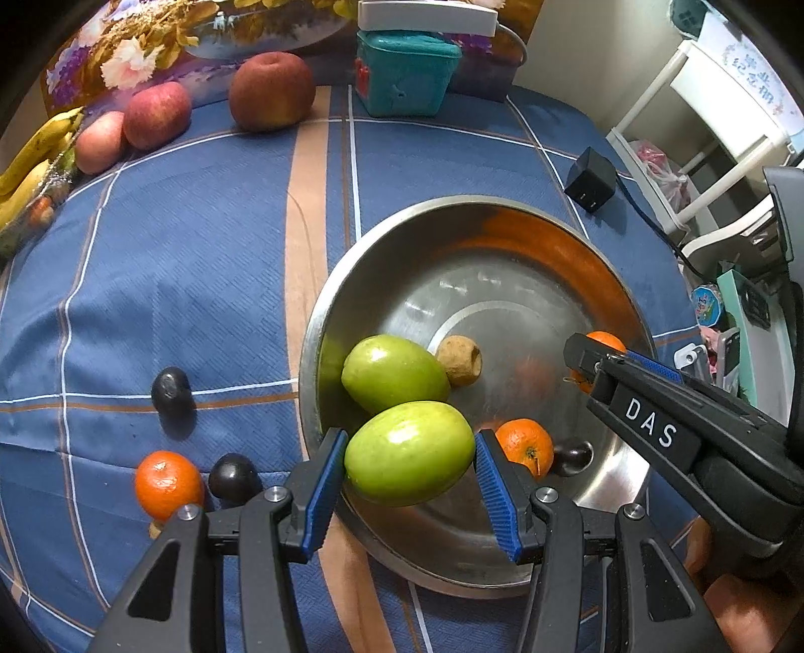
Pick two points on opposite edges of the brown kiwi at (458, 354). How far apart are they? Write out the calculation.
Actual span ≈ 2.8 cm
Opposite edges: (448, 336), (474, 382)
Span in the image = sqrt((474 - 448)^2 + (382 - 336)^2) = 53 px
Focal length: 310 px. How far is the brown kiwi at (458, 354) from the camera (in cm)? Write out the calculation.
Distance from the camera = focal length * actual span / span in the image = 310 * 2.8 / 53 = 16.4 cm
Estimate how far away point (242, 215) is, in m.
0.168
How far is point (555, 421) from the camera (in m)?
0.181
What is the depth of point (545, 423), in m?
0.179
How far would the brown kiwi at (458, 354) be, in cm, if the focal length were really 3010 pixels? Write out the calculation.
Distance from the camera = focal length * actual span / span in the image = 3010 * 2.8 / 53 = 159.0 cm
